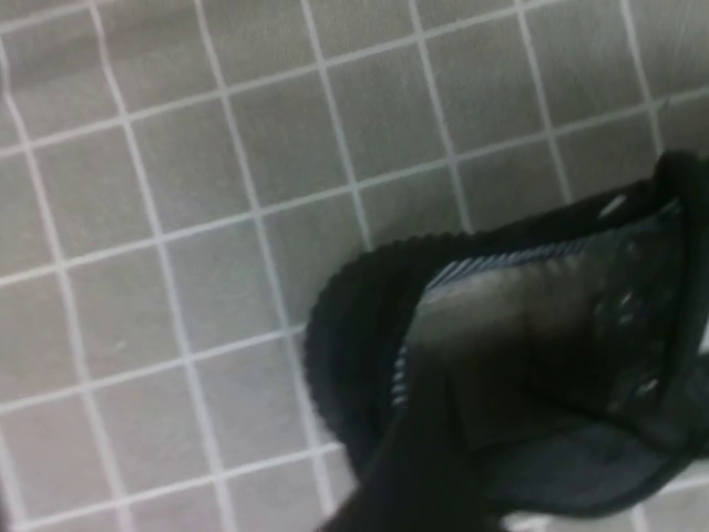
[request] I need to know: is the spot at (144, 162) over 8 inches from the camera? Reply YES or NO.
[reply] YES.
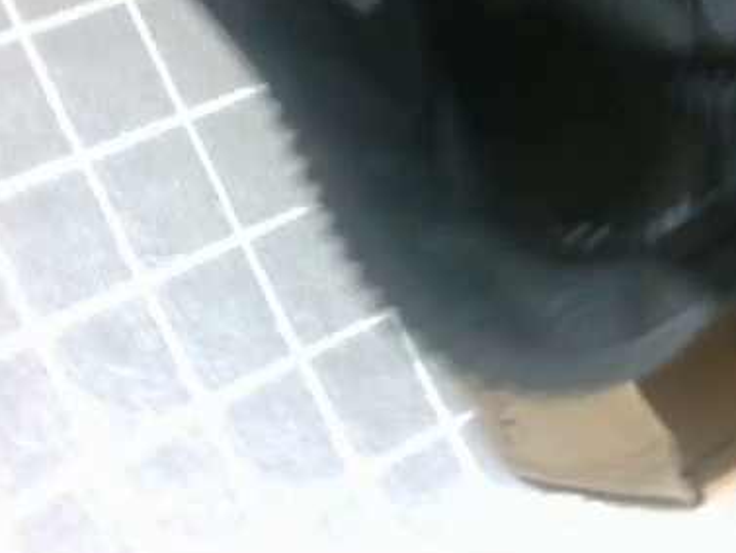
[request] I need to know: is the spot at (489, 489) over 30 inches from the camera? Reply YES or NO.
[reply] NO.
